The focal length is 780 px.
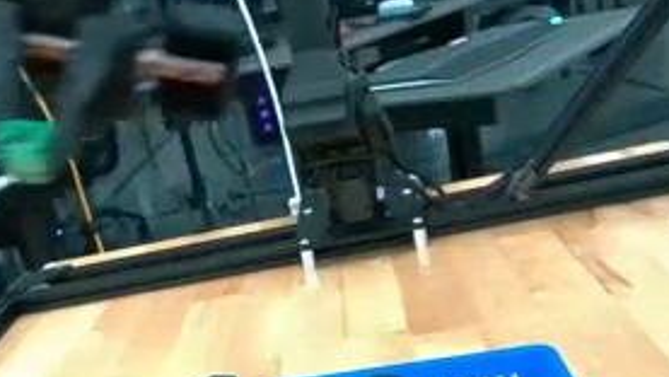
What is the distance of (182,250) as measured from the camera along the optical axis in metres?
0.833

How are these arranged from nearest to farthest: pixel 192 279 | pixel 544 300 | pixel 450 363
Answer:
pixel 450 363, pixel 544 300, pixel 192 279

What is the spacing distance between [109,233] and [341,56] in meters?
2.707

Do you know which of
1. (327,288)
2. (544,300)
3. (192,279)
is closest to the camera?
(544,300)

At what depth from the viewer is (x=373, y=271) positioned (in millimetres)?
708

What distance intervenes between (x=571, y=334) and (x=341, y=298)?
0.656 feet

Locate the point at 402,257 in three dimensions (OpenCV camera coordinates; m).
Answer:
(0.059, 0.064, 0.729)

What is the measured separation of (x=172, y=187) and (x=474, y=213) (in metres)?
2.652

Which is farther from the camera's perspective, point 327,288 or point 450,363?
point 327,288

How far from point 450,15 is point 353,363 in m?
1.262

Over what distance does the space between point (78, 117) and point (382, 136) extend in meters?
0.463

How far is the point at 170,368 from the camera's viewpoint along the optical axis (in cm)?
58.5

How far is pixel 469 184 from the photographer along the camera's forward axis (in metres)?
0.841

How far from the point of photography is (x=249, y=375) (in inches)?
21.57

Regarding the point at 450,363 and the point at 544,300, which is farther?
the point at 544,300

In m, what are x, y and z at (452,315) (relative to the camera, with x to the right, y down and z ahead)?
(0.086, 0.095, 0.591)

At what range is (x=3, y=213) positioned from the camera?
2.222 metres

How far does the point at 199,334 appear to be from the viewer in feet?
2.099

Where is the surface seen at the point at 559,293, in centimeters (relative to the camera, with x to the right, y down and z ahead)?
(16.1, 7.8, 59.3)

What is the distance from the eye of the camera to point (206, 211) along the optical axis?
332.9 centimetres

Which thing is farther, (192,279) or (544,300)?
(192,279)

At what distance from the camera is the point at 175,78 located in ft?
1.293

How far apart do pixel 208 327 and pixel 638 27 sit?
1.505ft
